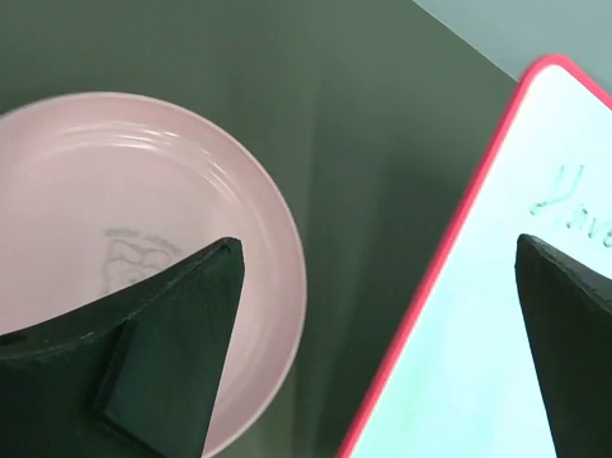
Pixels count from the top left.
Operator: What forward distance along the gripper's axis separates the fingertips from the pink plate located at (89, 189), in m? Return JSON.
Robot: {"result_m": 0.085}
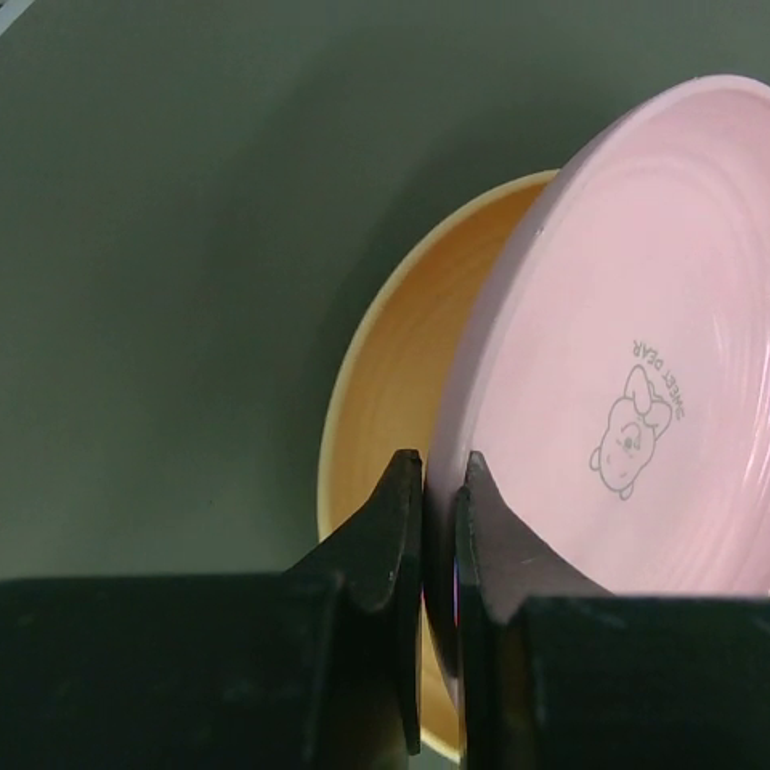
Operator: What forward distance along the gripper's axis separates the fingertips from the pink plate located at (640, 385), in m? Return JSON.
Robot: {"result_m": 0.043}
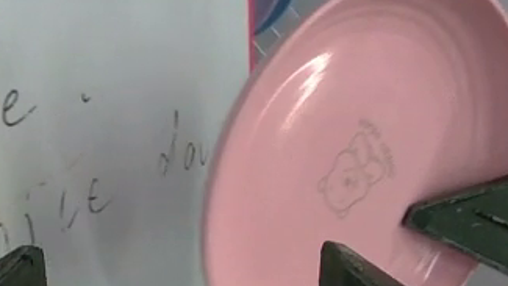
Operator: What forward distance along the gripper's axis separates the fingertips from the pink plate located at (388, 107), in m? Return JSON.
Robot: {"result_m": 0.144}
